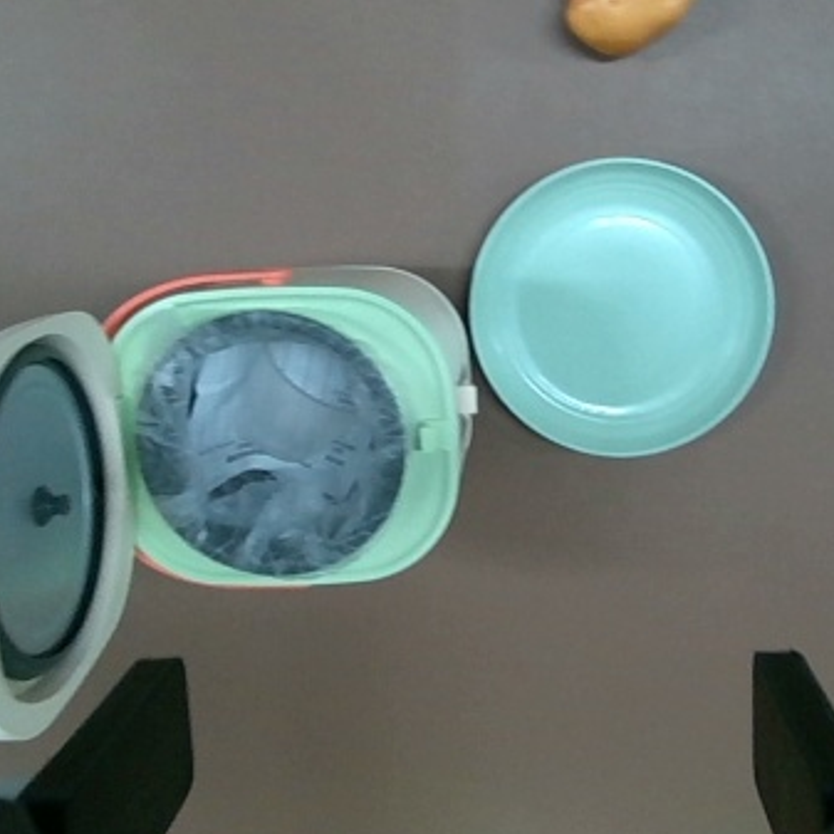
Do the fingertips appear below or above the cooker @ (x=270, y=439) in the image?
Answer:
below
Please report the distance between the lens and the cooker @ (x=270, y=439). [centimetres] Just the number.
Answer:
48.0
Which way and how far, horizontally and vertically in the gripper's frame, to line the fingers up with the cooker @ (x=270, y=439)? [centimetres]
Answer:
left 12.8, down 5.0
